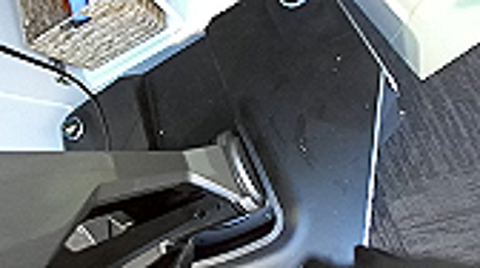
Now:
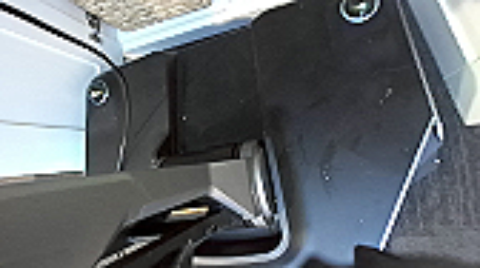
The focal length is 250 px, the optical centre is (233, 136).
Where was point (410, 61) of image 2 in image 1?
[348, 26]
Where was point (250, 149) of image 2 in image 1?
[224, 139]
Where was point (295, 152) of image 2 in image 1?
[270, 134]
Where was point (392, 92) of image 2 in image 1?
[342, 59]
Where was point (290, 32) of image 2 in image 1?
[240, 30]
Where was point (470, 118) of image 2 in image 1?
[422, 72]
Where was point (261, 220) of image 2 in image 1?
[250, 202]
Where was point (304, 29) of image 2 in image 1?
[252, 24]
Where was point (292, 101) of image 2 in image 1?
[256, 89]
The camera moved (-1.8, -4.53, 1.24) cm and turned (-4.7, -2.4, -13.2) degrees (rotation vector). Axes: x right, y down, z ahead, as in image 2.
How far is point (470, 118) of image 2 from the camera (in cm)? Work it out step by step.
Same point in image 1: (422, 72)
Lens distortion: small
With the camera's turn undone = (422, 72) rotated by (4.7, 2.4, 13.2) degrees = (455, 96)
Shift in y = 96 - 118 = -22 px
Pixels from centre = 96 - 136 = -40 px
Depth = (focal length * move down - pixels from centre * move ahead) / shift = (250 * (-4.53) - (-40) * 1.24) / (-22) = (-1132.5 - (-49.6)) / (-22) = -1082.9 / (-22) = 49.2 cm
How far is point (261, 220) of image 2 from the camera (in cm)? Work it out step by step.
Same point in image 1: (250, 202)
Lens distortion: small
With the camera's turn undone = (250, 202) rotated by (4.7, 2.4, 13.2) degrees = (247, 184)
Shift in y = 184 - 220 = -36 px
Pixels from centre = 184 - 136 = 48 px
Depth = (focal length * move down - pixels from centre * move ahead) / shift = (250 * (-4.53) - 48 * 1.24) / (-36) = (-1132.5 - 59.52) / (-36) = -1192.02 / (-36) = 33.1 cm
